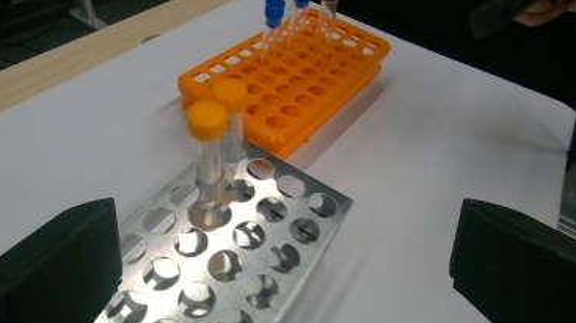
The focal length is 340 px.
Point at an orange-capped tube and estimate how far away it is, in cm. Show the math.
Position in the image: (206, 126)
Opposite edges: (187, 120), (226, 120)
Size in the image = 226 - 187 = 39 px
Real size ~ 2.0 cm
Distance = focal length * real size / size in the image = 340 * 2.0 / 39 = 17.4 cm
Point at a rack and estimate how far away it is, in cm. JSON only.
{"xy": [236, 257], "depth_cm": 18.7}
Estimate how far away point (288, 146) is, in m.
0.318
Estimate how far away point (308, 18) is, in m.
0.432
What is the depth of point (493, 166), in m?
0.363
